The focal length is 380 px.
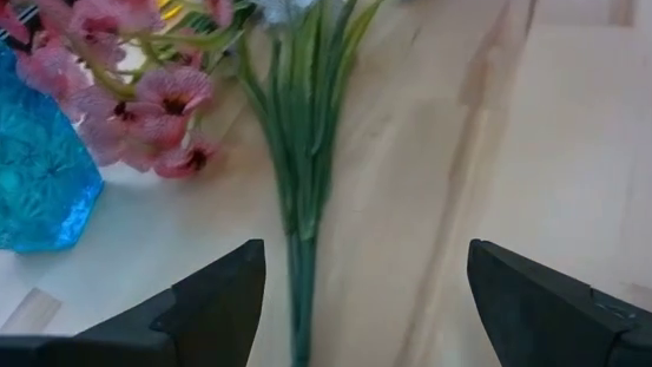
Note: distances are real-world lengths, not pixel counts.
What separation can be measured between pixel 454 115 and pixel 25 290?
0.693 ft

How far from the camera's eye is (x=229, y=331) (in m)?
0.079

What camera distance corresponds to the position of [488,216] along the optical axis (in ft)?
0.459

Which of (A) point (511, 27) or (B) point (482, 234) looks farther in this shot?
(A) point (511, 27)

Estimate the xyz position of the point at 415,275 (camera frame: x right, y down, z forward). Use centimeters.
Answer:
(3.2, 3.3, 13.4)

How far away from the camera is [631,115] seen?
14.9 cm

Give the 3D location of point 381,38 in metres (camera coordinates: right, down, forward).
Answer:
(0.031, -0.081, 0.215)

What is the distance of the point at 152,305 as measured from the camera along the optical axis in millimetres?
68

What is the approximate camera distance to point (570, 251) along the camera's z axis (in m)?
0.126

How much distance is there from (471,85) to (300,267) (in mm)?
115

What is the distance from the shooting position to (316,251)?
0.149 metres

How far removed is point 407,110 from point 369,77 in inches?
1.27

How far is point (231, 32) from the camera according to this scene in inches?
7.41

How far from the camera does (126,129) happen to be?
0.162 m

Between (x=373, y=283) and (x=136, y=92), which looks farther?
(x=136, y=92)

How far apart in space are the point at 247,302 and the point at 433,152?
10.6 centimetres

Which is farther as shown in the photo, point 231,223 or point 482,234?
point 231,223

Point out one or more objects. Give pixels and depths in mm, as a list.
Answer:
- teal vase [6,166]: 150 mm
